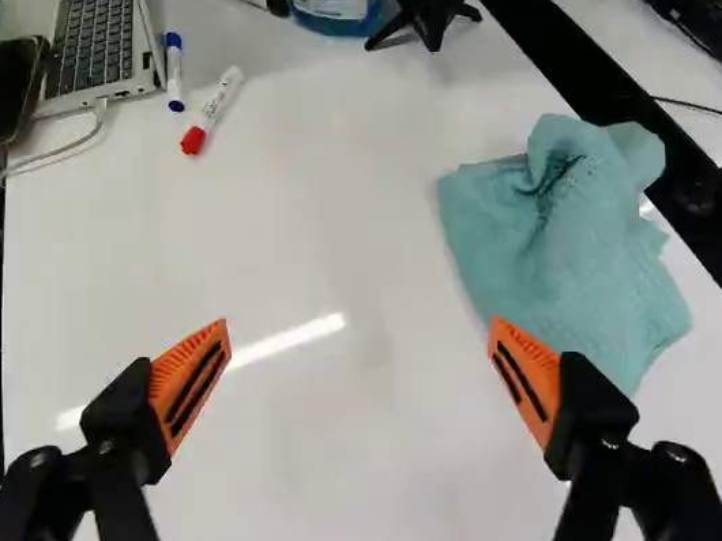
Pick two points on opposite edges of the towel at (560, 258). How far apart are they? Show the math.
True span ~ 16.7 cm
Edge pixels: (460, 274), (662, 243)
Span in pixels = sqrt((662 - 460)**2 + (274 - 243)**2) = 204 px
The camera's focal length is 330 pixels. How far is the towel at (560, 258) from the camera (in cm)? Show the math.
Depth = focal length * true span / span in pixels = 330 * 16.7 / 204 = 27.0 cm
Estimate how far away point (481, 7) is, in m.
0.425
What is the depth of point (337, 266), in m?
0.295
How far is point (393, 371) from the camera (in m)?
0.260
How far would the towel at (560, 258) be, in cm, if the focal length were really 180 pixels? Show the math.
Depth = focal length * true span / span in pixels = 180 * 16.7 / 204 = 14.7 cm
